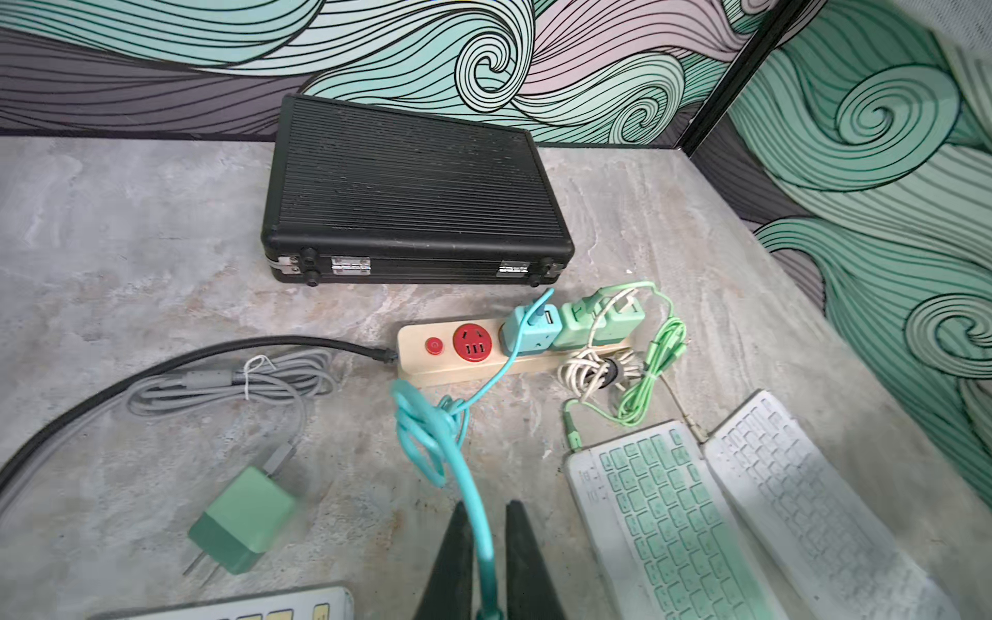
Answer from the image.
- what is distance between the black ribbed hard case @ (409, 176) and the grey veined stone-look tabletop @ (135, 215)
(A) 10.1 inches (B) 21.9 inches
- A
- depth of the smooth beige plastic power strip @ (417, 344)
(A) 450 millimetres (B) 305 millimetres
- B
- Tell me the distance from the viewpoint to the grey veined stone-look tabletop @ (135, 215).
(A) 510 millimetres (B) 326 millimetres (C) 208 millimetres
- B
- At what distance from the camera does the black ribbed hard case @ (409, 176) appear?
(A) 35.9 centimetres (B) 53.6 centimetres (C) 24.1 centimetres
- A
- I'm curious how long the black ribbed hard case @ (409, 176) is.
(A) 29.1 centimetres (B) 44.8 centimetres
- A
